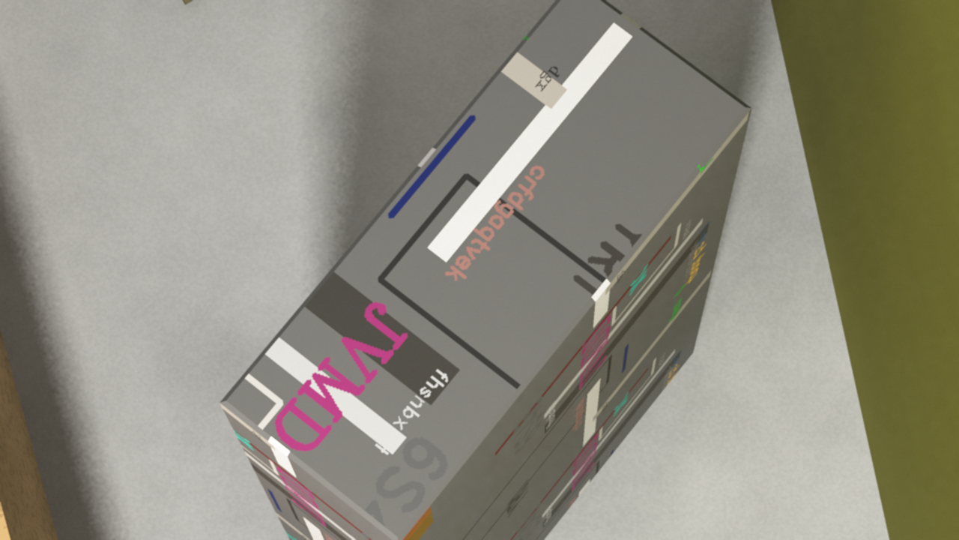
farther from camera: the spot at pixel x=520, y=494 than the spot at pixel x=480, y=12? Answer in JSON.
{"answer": false}
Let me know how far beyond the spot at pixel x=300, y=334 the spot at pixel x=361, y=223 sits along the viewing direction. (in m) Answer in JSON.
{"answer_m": 0.183}
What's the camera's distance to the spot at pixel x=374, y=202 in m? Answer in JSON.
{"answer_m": 0.619}
